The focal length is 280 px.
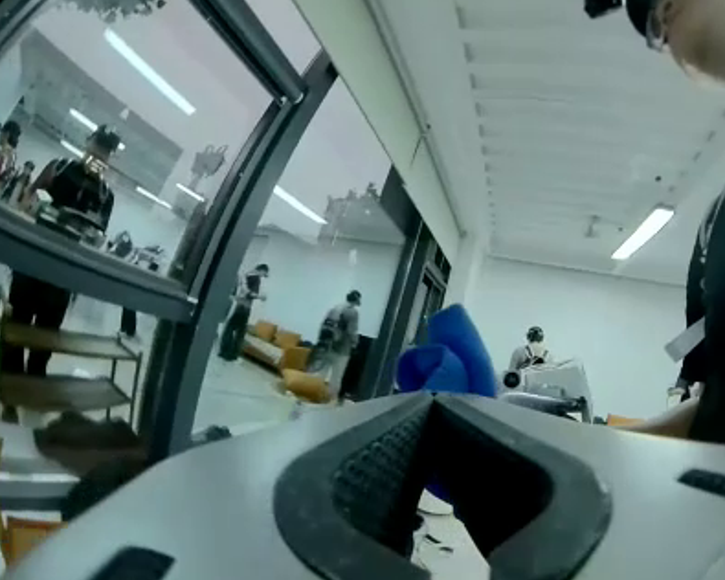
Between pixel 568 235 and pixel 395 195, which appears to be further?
pixel 568 235

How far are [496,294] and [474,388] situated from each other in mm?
3825

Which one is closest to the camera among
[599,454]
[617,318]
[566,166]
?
[599,454]

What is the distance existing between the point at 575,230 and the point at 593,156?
126.7cm

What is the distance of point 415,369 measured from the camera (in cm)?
17.9

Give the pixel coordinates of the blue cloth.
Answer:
[448, 353]

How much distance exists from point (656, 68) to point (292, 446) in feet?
7.186

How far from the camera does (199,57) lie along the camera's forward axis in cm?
63.5

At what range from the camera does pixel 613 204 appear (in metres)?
1.928

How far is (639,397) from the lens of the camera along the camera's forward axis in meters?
2.503

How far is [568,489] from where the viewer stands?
1.66 inches

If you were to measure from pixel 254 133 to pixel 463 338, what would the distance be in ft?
3.464

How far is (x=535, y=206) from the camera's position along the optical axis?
254.5cm

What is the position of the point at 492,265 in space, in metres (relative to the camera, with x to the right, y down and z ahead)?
(1.878, -0.344, 3.714)

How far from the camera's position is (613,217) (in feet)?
6.857

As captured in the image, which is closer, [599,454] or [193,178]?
[599,454]

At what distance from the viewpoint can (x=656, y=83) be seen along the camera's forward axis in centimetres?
79.3

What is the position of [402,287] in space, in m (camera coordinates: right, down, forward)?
(0.344, -0.021, 2.385)
